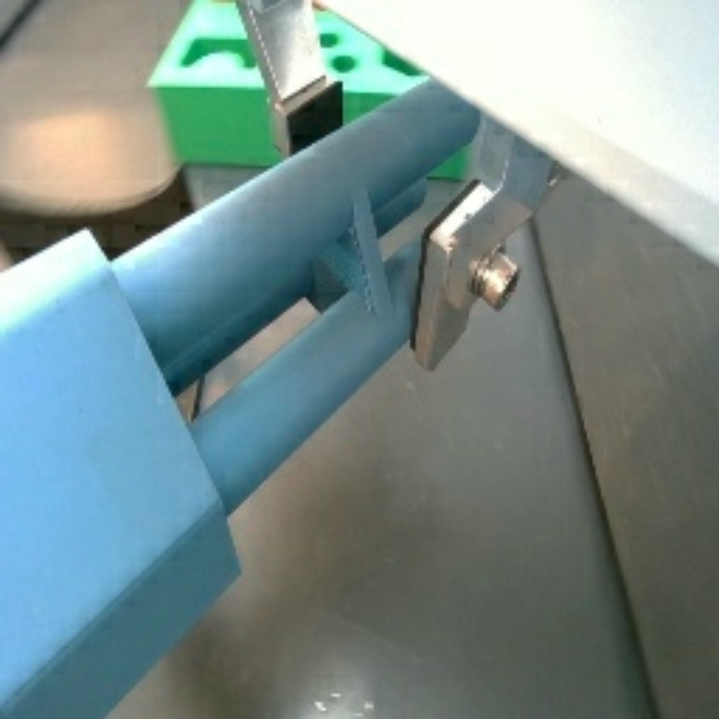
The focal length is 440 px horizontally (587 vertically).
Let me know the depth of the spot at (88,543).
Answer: 0.070 meters.
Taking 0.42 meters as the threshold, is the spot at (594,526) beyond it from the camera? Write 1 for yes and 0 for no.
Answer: 0
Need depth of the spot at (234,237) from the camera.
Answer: 0.094 meters.
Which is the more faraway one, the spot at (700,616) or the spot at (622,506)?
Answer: The spot at (622,506).
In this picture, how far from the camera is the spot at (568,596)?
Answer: 0.193 meters.
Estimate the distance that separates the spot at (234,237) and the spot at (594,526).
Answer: 0.197 meters.
